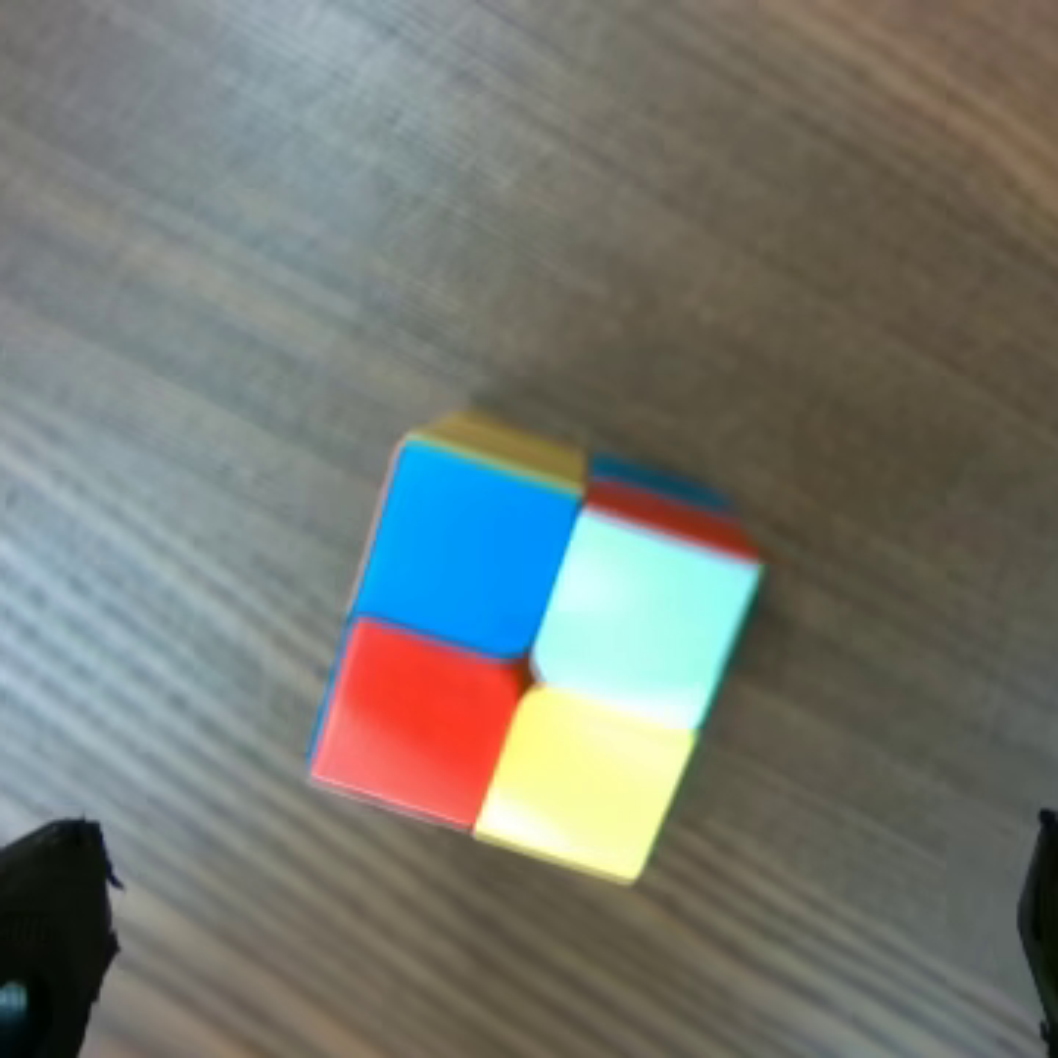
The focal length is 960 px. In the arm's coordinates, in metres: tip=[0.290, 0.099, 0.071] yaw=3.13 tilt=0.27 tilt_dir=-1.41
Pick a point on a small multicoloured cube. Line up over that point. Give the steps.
Small multicoloured cube: at (559, 571)
Spot straight below the gripper: (575, 735)
Error right in the picture ≈ -0.002 m
Error up in the picture ≈ 0.022 m
Picture right, in the arm's axes = (cos(yaw), sin(yaw)) = (cos(3.13), sin(3.13)) = (-1.000, 0.012)
Picture up, in the arm's axes = (-sin(yaw), cos(yaw)) = (-0.012, -1.000)
Move = error right · picture right + error up · picture up = -0.002 · (-1.000, 0.012) + 0.022 · (-0.012, -1.000) = (0.002, -0.022) m
Target = tip + move = (0.290, 0.099) + (0.002, -0.022) = (0.292, 0.077) m
Length of the move = √(0.002² + (-0.022)²) = 0.022 m
Lined up already (within 0.02 m)? 0.022 ≥ 0.02, so no
